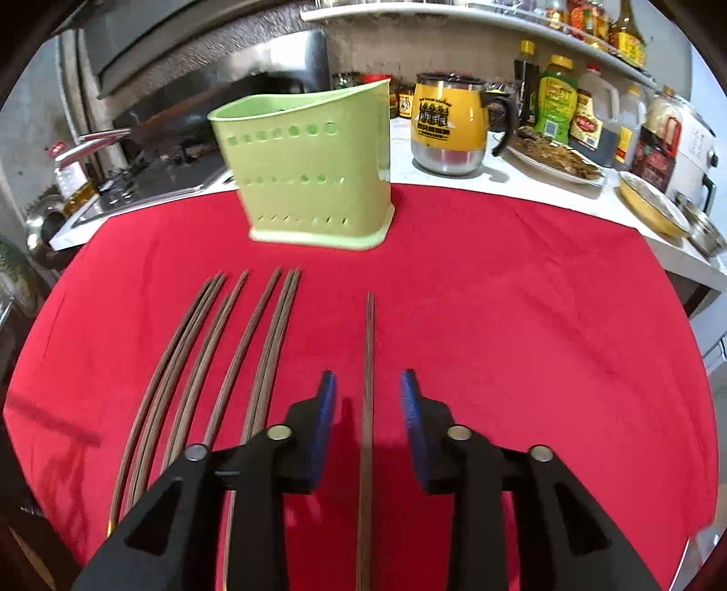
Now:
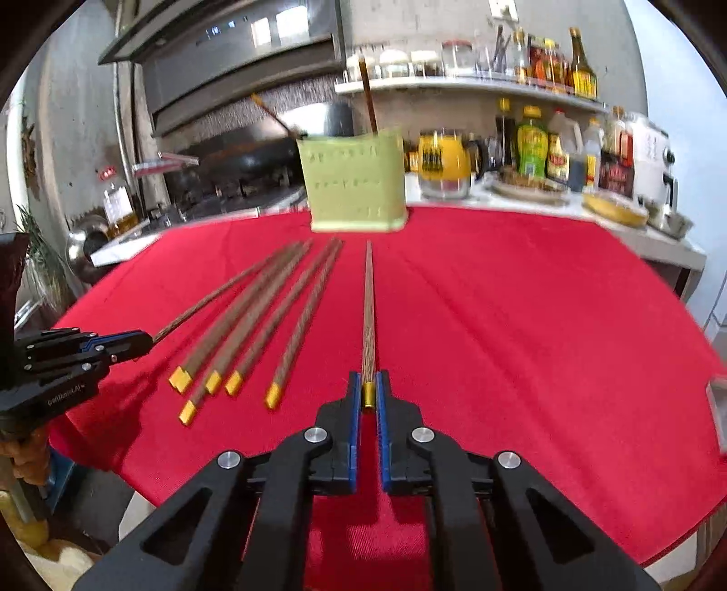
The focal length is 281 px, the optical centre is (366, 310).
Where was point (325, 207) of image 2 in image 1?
[264, 212]
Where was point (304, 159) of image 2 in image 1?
[224, 144]
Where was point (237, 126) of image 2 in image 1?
[189, 70]
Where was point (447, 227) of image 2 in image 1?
[452, 248]
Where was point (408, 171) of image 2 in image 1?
[396, 117]
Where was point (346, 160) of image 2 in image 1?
[288, 144]
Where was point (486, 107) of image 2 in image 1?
[501, 44]
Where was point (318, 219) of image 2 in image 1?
[258, 227]
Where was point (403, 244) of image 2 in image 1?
[380, 292]
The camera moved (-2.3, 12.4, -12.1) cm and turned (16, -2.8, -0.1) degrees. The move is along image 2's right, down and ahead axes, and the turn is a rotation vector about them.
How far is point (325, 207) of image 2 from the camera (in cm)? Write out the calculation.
Same point in image 1: (264, 212)
Lens distortion: too large to triangulate
Depth by eye ~ 37.8 cm
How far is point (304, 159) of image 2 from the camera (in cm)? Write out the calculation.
Same point in image 1: (224, 144)
Lens distortion: too large to triangulate
Depth by eye ~ 33.8 cm
